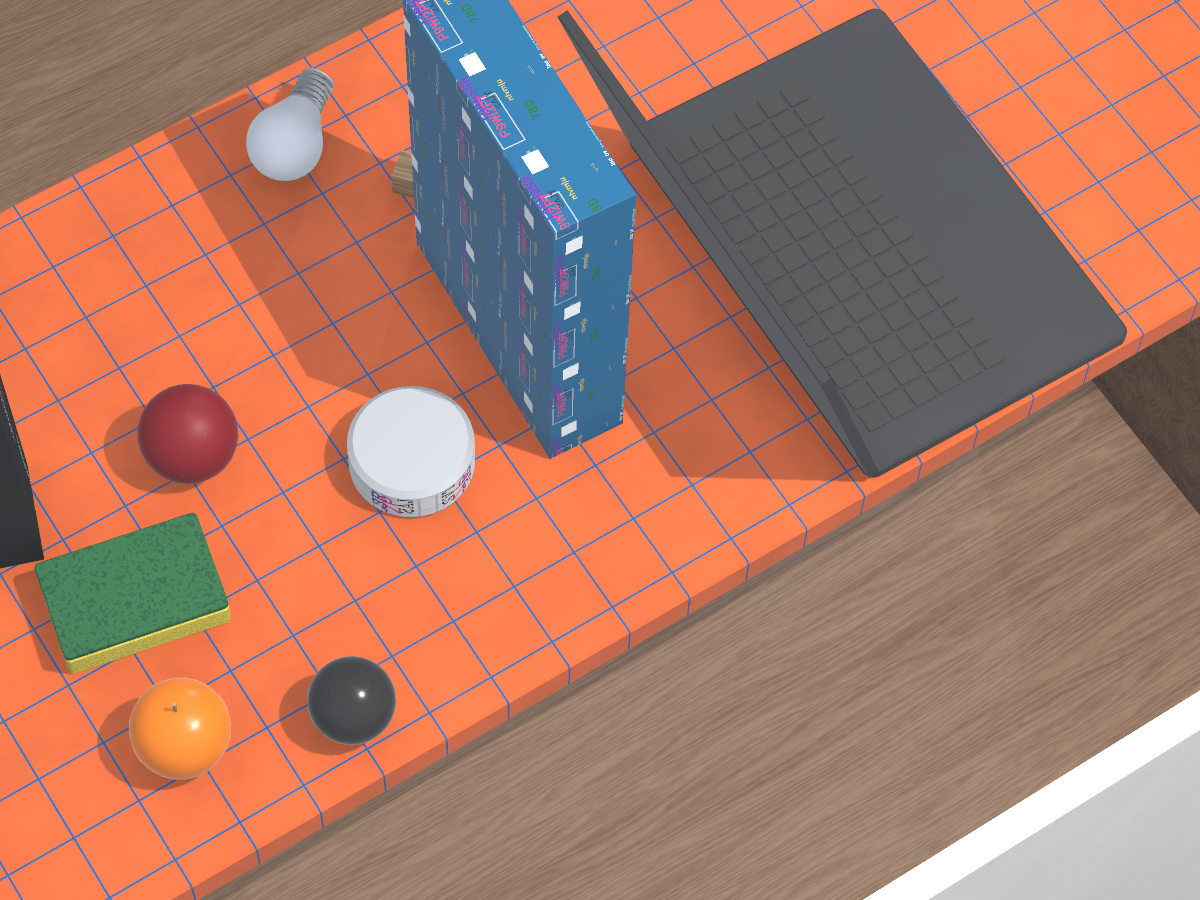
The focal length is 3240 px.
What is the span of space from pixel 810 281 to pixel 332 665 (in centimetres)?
44.3

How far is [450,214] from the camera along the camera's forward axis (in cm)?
213.7

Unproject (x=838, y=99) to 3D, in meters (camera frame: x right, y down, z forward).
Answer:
(0.170, -0.250, 2.313)

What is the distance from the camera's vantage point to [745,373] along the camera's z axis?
2.22 metres

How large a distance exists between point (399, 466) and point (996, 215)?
0.46m

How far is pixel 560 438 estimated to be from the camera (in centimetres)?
217.1

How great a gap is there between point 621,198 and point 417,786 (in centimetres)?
103.1

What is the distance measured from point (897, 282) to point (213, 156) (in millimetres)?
491

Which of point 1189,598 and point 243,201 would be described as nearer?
point 243,201

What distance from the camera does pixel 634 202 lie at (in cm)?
194.6

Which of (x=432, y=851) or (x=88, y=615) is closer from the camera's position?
(x=88, y=615)

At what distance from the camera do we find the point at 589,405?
215.1cm

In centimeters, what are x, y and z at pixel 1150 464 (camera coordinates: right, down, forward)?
(51.2, 1.3, 301.1)

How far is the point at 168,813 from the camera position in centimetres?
206.9

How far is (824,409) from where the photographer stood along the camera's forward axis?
2145 mm

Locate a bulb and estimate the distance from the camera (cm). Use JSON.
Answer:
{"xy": [291, 129], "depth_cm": 224.4}

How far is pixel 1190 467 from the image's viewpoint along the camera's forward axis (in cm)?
295.5

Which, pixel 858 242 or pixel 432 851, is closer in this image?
pixel 858 242

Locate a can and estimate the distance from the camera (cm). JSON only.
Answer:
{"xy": [411, 451], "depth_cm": 215.1}
